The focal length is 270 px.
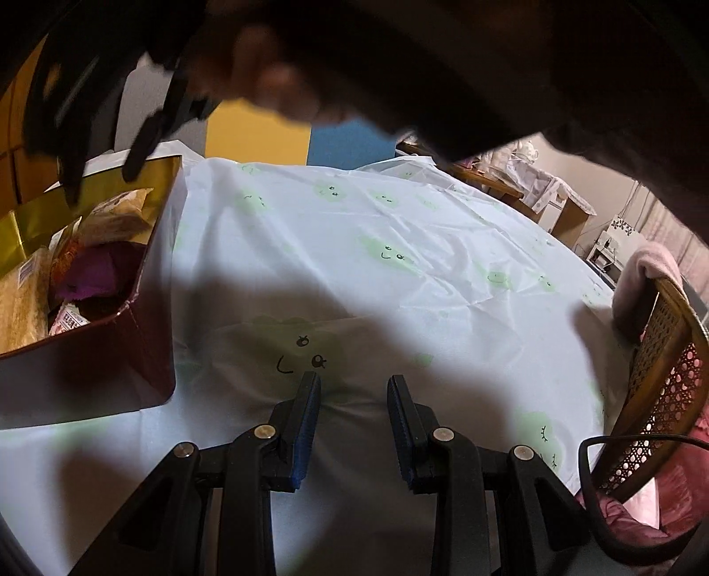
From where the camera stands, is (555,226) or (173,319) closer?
(173,319)

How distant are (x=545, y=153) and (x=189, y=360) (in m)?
2.394

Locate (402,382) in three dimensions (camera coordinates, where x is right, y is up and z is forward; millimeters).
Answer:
(20, -30, 105)

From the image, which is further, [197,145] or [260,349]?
[197,145]

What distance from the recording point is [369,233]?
0.265 metres

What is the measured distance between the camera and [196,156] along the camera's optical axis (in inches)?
24.93

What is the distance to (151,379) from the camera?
83 millimetres

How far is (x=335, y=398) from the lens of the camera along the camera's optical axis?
119mm

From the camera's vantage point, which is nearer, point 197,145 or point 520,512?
point 520,512

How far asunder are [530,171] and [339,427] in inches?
76.76

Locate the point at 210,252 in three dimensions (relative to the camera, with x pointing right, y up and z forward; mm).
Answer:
(-107, 42, 182)

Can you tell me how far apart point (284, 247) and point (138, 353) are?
0.490 feet

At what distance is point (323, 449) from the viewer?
0.099 meters

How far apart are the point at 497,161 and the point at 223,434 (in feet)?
5.764

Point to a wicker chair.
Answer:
(660, 381)

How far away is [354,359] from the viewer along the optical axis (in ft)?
0.455

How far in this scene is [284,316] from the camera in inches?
5.93

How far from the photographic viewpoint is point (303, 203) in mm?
287
